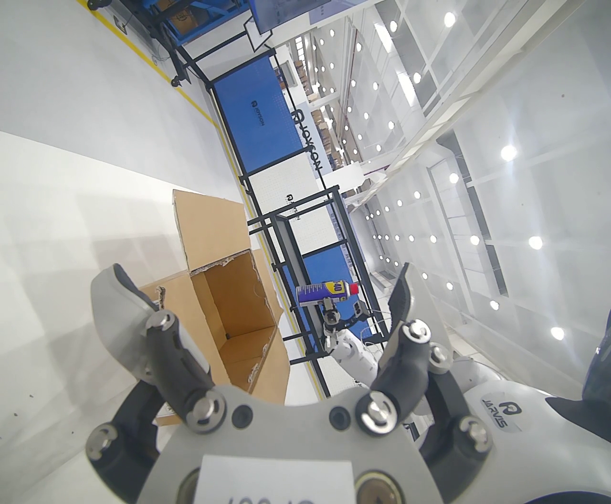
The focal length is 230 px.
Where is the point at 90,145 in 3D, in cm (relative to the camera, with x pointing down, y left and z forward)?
(-59.0, 106.8, 114.3)

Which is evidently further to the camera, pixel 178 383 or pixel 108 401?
pixel 108 401

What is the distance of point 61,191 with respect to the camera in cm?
33.2

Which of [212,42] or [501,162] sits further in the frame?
[501,162]

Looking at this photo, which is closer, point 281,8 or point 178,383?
point 178,383

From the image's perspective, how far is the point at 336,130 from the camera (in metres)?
5.645

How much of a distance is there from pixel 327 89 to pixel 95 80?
5.252 metres

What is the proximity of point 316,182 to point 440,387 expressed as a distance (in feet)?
10.777

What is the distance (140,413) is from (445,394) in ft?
0.336

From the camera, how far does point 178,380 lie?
2.71 inches

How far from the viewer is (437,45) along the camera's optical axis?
11.516 ft

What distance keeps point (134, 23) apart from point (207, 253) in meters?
2.960

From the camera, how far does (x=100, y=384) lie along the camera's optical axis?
0.300 metres

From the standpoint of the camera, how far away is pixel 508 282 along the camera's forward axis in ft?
14.122

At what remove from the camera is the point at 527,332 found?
4.114m

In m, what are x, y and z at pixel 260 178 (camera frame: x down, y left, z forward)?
(-1.124, 0.449, 3.299)

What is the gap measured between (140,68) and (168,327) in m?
2.662

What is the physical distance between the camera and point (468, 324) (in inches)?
203.86

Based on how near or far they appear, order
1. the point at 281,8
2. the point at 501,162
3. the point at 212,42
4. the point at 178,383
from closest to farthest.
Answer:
the point at 178,383 < the point at 281,8 < the point at 212,42 < the point at 501,162

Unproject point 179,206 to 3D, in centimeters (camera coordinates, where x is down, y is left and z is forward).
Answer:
(-7.1, 16.0, 32.3)

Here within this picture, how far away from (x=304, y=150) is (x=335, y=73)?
3.307m

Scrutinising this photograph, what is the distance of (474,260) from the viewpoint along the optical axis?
4743 millimetres

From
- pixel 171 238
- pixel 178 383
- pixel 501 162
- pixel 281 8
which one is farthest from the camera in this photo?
pixel 501 162
